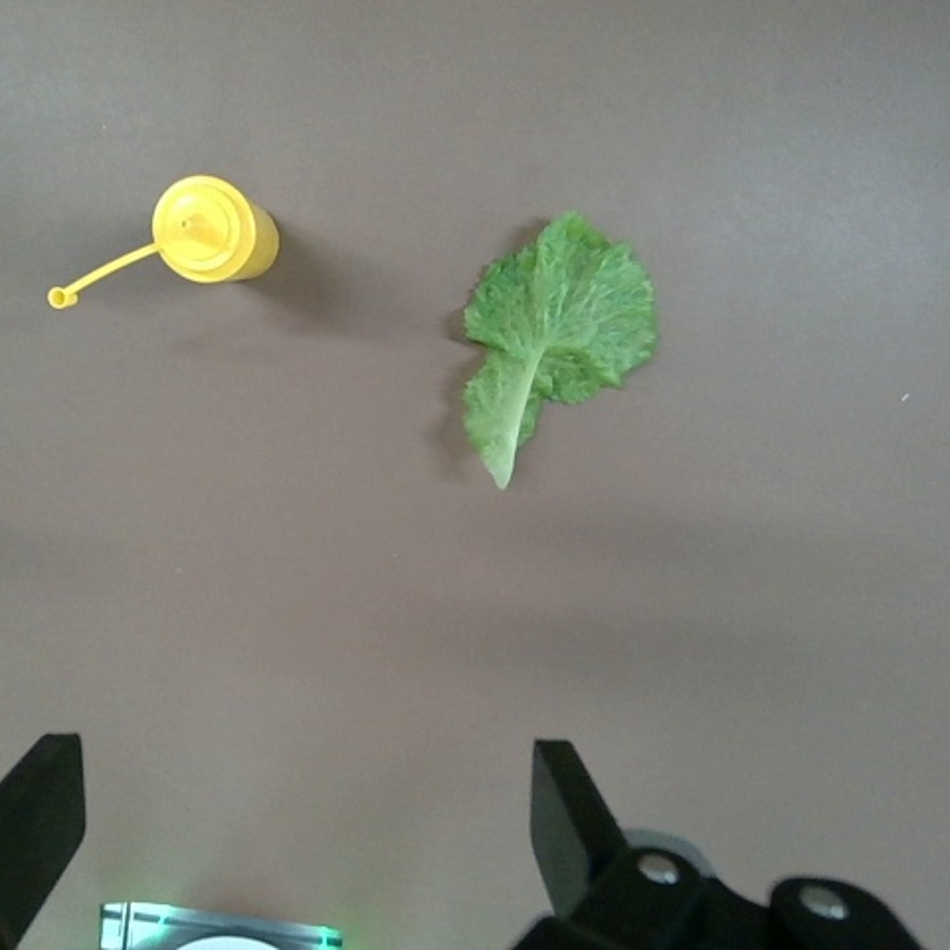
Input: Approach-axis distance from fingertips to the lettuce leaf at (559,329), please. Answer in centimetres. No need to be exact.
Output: Roughly 34 cm.
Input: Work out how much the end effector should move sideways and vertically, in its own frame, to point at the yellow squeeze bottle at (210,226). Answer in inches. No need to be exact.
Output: 2 in to the left; 6 in up.
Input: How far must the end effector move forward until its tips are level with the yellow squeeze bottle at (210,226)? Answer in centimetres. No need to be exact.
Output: Roughly 20 cm.
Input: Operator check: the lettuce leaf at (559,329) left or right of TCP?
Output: Right.
